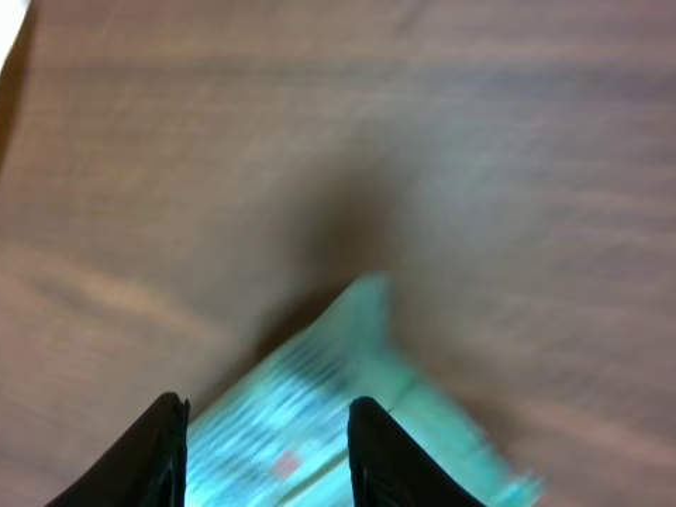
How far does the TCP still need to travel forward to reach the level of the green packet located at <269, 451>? 3.2 cm or so.
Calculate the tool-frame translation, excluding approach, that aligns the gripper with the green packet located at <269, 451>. Shift 0.3 cm left and 4.5 cm down.
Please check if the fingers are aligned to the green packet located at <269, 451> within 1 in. No.
